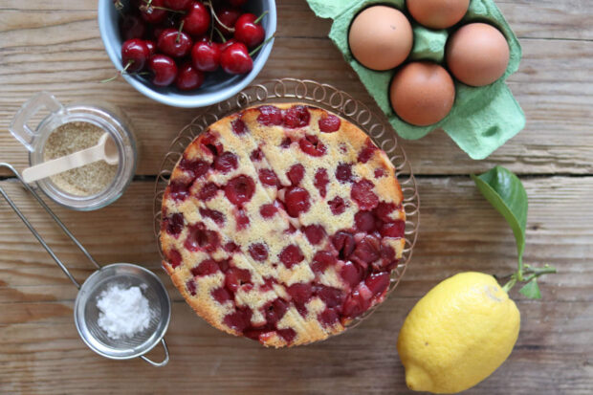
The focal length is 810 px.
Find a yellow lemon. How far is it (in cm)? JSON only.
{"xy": [458, 334], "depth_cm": 59.4}
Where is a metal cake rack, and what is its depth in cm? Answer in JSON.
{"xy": [321, 101], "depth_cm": 62.0}
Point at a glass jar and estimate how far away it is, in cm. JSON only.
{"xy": [76, 115], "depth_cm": 59.7}
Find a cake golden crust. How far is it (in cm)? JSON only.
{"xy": [282, 224], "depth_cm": 60.4}
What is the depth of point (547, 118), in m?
0.66
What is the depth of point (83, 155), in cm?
58.7
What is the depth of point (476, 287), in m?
0.60
